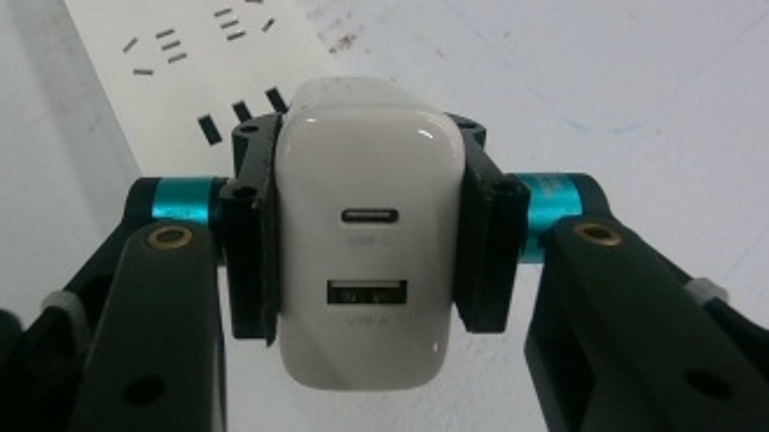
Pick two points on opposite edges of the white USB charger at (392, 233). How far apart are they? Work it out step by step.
Physical size: about 3.3 cm
Endpoints: (281, 233), (456, 233)
Size in the image = 456 - 281 = 175 px
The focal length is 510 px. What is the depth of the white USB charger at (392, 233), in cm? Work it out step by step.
Distance from the camera = focal length * physical size / size in the image = 510 * 3.3 / 175 = 9.6 cm
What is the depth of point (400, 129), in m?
0.090
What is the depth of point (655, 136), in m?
0.244
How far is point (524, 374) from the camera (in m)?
0.198
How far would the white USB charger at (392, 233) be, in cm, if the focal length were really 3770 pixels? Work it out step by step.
Distance from the camera = focal length * physical size / size in the image = 3770 * 3.3 / 175 = 71.1 cm
